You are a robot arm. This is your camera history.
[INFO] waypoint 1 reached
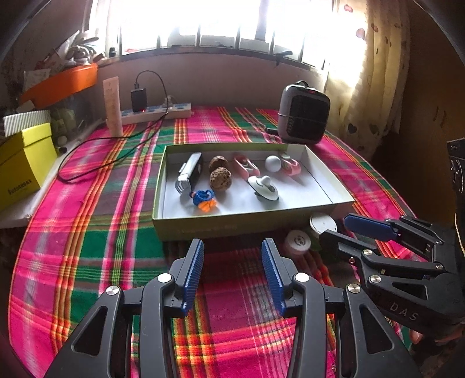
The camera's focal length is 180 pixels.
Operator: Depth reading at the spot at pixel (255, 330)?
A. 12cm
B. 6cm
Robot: A
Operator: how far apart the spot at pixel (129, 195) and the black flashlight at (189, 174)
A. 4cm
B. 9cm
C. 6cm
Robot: B
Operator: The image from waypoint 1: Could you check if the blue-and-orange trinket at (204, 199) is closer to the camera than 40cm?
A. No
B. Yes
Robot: B
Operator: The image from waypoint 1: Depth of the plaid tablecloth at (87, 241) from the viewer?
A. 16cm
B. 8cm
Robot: A
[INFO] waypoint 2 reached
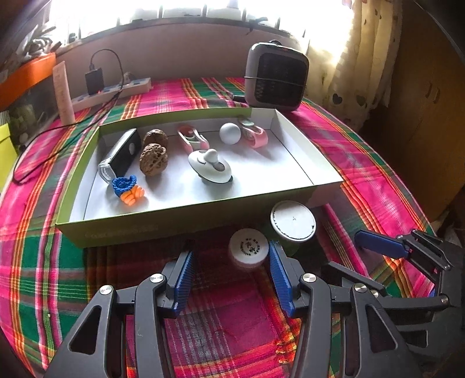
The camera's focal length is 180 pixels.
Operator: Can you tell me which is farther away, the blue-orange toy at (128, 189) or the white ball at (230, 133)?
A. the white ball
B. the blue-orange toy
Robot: A
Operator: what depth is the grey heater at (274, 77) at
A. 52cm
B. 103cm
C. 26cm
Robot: C
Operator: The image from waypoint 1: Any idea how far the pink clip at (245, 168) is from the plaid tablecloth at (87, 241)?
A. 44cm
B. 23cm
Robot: B
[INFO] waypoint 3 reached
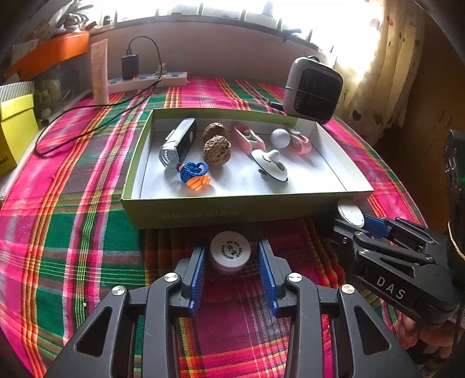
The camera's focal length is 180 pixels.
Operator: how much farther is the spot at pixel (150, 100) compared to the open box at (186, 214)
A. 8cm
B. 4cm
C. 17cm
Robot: C
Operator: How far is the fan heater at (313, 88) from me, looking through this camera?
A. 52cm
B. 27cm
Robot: B
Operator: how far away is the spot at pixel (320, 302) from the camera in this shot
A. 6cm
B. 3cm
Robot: A
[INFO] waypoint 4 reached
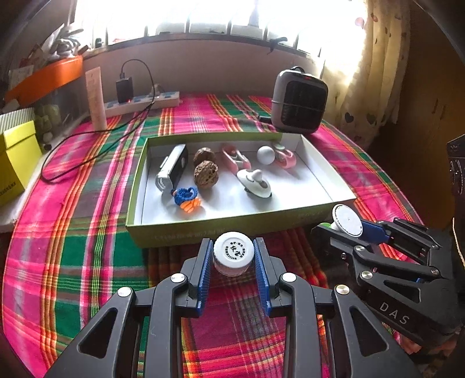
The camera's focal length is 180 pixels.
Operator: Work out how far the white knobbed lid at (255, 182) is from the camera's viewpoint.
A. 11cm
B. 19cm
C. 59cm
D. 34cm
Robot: B
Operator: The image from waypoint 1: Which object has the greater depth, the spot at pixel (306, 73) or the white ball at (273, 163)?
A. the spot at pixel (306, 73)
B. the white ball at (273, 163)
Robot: A
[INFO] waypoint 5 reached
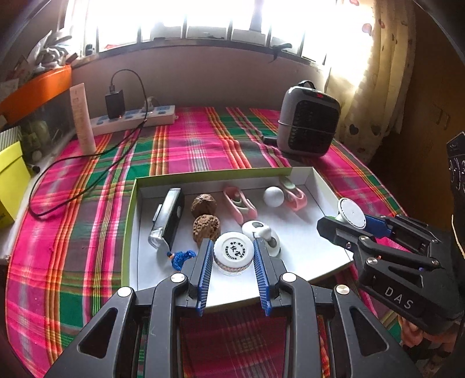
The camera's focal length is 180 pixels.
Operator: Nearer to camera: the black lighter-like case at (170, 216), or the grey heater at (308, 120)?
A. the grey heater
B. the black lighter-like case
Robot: B
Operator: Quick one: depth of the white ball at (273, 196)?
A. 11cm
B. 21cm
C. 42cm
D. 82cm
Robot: B
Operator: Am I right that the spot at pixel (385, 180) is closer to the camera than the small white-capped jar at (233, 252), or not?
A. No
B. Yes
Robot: A
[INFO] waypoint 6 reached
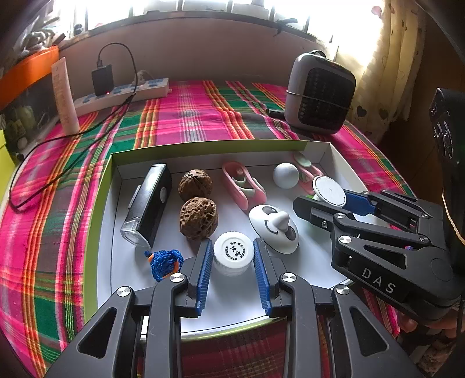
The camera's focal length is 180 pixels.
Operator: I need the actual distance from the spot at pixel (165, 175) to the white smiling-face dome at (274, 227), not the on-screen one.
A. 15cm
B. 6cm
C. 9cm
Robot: C
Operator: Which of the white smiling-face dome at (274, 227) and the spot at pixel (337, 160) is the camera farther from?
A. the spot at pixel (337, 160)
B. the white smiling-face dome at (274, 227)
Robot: A
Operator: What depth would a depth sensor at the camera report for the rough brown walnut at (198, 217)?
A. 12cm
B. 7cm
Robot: A
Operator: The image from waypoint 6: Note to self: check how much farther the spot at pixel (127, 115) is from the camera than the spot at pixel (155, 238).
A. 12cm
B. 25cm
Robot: A
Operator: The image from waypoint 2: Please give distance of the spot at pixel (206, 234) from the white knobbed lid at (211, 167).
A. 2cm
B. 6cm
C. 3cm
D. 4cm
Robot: B
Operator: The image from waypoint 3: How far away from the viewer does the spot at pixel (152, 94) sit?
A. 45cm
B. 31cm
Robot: B
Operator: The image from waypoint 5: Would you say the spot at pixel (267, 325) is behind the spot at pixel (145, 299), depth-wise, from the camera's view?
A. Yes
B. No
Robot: A
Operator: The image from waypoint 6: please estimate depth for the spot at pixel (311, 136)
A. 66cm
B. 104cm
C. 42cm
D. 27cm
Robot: D
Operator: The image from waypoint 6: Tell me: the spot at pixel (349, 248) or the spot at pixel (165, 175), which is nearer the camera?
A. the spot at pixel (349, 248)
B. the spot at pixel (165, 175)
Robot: A
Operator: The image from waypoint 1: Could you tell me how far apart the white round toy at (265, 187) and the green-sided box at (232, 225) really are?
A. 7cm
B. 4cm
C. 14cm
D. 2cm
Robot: A
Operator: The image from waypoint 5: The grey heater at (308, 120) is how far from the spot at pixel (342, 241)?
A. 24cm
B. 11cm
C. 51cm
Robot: A
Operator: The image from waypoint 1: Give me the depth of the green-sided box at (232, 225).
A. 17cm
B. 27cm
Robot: A
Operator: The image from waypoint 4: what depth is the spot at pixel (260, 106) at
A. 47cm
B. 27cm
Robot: A
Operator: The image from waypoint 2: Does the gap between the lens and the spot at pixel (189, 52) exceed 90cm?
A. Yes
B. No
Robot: B
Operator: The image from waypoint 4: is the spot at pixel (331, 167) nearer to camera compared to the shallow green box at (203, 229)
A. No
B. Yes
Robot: A
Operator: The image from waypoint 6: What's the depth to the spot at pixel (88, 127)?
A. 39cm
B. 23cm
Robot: B
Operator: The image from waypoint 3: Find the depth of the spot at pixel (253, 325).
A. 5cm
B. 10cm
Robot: B
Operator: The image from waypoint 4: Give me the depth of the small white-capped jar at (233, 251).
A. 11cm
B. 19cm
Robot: A
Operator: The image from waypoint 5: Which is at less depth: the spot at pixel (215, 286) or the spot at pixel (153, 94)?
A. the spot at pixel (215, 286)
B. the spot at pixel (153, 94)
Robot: A
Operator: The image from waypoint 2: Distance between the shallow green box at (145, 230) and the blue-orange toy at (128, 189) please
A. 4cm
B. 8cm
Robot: A
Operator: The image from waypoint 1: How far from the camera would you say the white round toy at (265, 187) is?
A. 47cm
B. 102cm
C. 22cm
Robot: C
